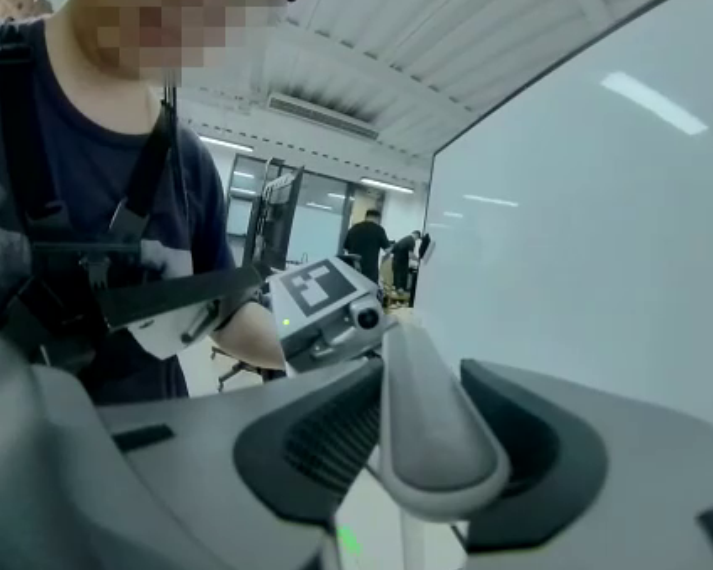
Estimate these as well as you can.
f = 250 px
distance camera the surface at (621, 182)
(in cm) 23.0
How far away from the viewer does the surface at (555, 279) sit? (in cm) 37.9
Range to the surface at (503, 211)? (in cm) 53.8
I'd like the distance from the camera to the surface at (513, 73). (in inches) 55.7
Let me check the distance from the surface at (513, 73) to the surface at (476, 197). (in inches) 77.4
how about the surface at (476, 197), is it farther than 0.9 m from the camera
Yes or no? No.
